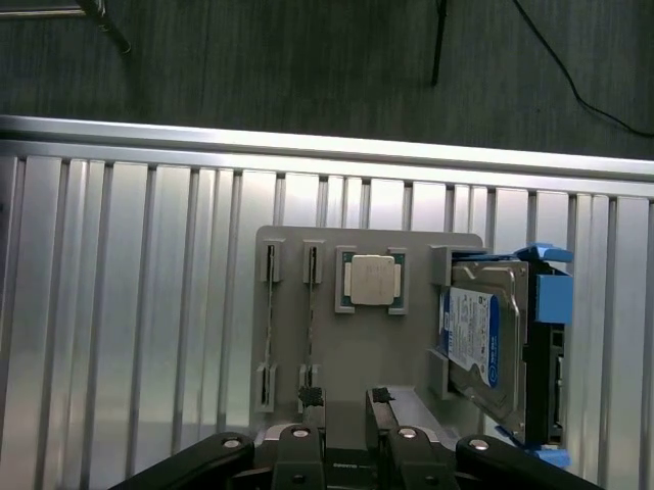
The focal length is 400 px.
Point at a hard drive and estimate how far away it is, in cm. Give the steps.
Pixel: (505, 356)
Endpoints: (501, 260), (501, 426)
Apparent size = 426 - 260 = 166 px
Physical size ≈ 10.0 cm
Distance = focal length × physical size / apparent size = 400 × 10.0 / 166 = 24.1 cm
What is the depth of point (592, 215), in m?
0.386
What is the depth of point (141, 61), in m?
1.219
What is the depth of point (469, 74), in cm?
126.6
